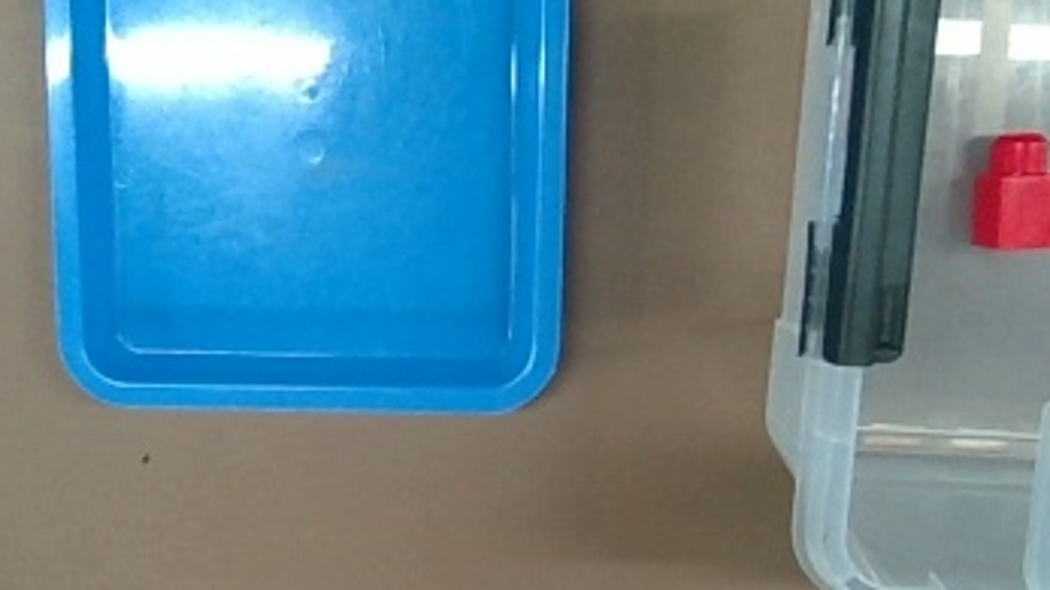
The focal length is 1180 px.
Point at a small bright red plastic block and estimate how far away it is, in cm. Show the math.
Position in the image: (1021, 192)
Endpoints: (1018, 134), (1018, 249)
Span in pixels = 249 − 134 = 115 px
Real span ≈ 5.8 cm
Distance = focal length × real span ÷ span in pixels = 1180 × 5.8 ÷ 115 = 59.5 cm
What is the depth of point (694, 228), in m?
0.62
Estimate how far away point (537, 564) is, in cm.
65.5
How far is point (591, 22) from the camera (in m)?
0.61
